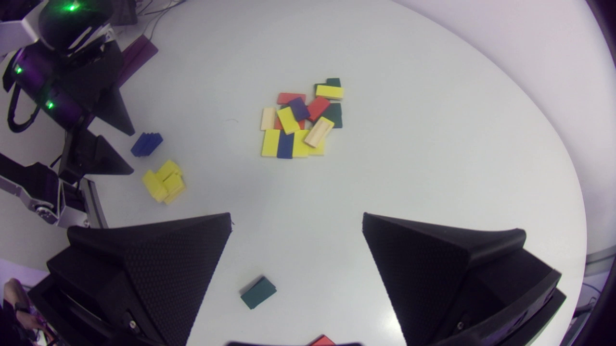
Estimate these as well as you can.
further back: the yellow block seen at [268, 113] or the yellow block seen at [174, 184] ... the yellow block seen at [268, 113]
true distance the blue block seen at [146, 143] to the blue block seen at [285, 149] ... 23.9 cm
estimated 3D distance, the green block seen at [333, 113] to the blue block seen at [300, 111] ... 4.8 cm
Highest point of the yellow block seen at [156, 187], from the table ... 3.9 cm
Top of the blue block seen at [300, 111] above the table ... 1.7 cm
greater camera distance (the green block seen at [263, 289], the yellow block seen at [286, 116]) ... the yellow block
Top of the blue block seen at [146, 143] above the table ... 3.1 cm
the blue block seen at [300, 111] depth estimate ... 30.8 cm
